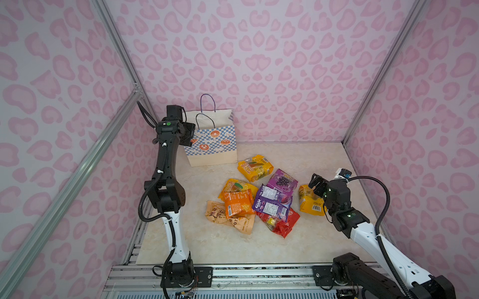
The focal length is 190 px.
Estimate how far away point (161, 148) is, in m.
0.614
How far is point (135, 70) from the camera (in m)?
0.876
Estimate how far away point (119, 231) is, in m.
0.827
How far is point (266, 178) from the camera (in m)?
1.043
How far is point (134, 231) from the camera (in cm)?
91.5
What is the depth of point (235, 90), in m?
0.986
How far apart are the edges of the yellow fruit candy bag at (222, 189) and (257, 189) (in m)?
0.183
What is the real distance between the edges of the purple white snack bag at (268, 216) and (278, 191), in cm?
12.9
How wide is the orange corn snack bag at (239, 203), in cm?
14.3
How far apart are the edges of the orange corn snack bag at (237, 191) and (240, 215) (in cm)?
11.5
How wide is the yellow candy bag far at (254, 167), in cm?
17.0
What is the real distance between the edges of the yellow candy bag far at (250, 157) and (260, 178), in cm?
14.3
